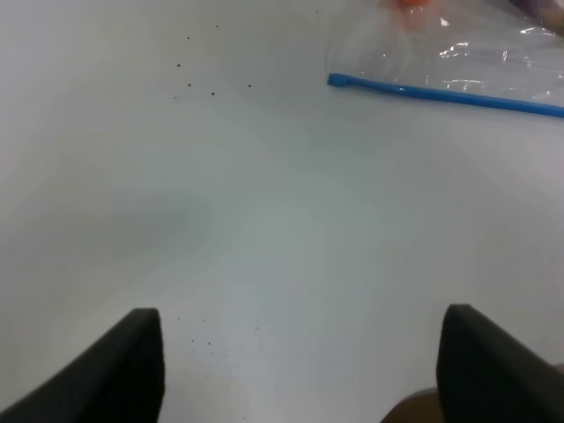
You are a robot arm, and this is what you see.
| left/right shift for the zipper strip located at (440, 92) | 13.2cm right |
